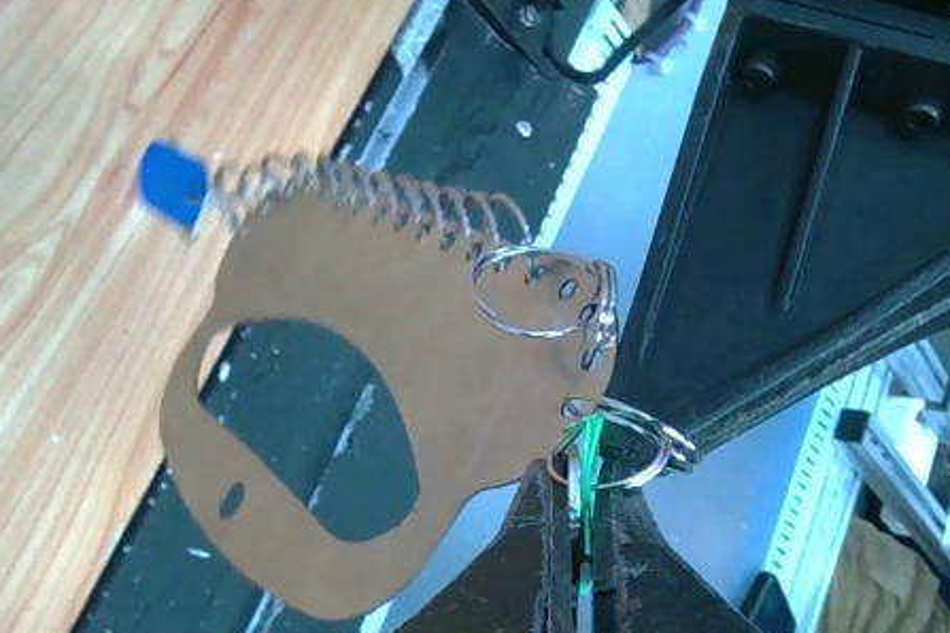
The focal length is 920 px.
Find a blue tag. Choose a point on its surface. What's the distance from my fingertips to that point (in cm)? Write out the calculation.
Where the fingertips would meet: at (581, 475), depth ≈ 14.9 cm
Blue tag: at (173, 181), depth ≈ 33.6 cm
Ahead = object depth − fingertip depth = 33.6 − 14.9 = 18.7 cm
Right of the fingertips ≈ -15.2 cm
Down from the fingertips ≈ -8.6 cm
Total distance = √(ahead² + right² + down²) = √(18.7² + (-15.2)² + (-8.6)²) = 25.6 cm
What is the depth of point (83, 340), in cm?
31.8
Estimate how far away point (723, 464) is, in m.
0.648
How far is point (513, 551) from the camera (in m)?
0.101
